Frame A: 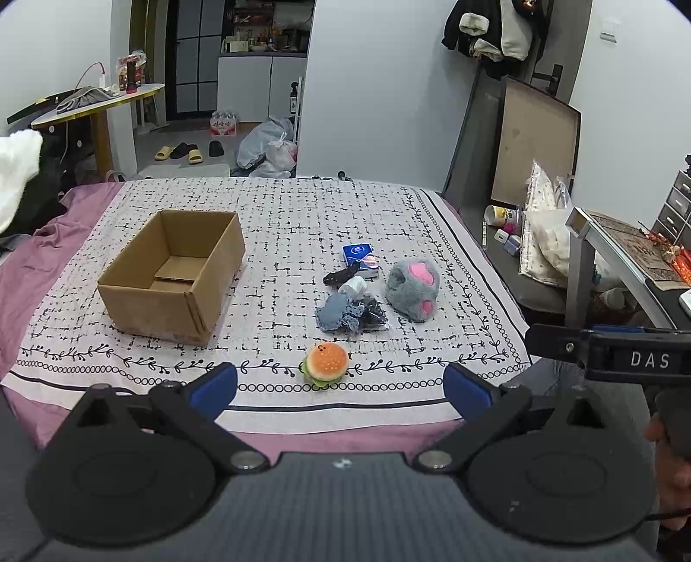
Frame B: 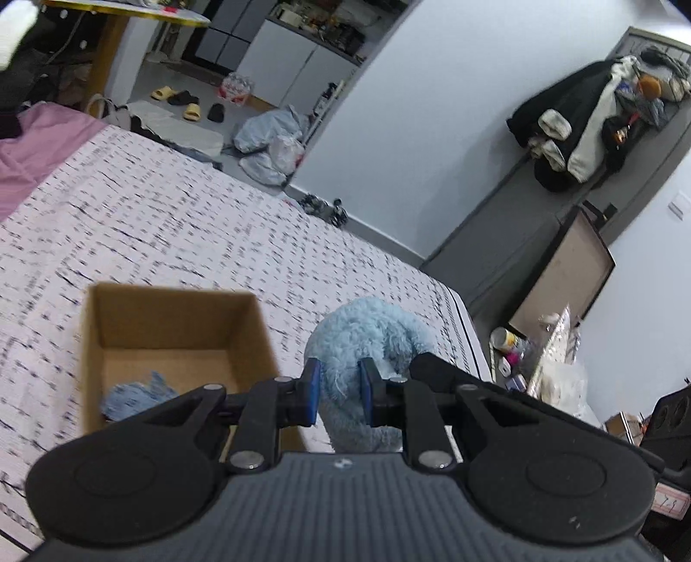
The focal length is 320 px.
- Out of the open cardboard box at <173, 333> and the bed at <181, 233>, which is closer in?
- The open cardboard box
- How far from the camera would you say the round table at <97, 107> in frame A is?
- 645 millimeters
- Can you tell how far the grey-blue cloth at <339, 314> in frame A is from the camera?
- 452 millimeters
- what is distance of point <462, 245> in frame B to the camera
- 1645 millimeters
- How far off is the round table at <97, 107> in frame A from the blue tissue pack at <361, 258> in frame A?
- 924 millimeters
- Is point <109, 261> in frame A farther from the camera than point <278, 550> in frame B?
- Yes
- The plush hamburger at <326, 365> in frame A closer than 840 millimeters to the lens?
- Yes
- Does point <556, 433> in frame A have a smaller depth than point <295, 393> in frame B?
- Yes
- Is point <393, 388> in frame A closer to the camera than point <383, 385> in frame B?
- No
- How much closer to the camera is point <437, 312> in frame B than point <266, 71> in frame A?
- 1558 millimeters
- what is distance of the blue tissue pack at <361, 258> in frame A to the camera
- 579 millimeters
